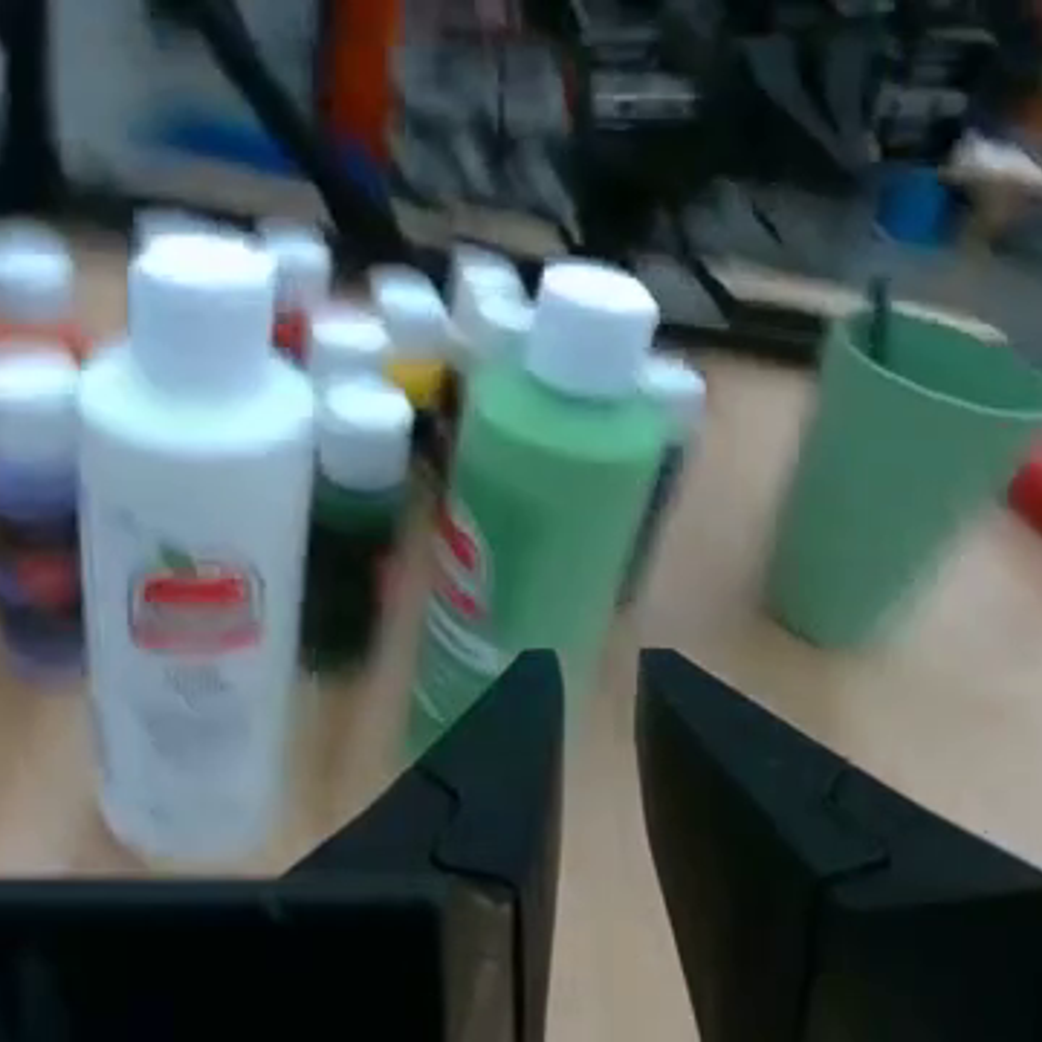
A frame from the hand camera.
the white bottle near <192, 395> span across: 45 mm
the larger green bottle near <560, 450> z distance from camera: 204 mm
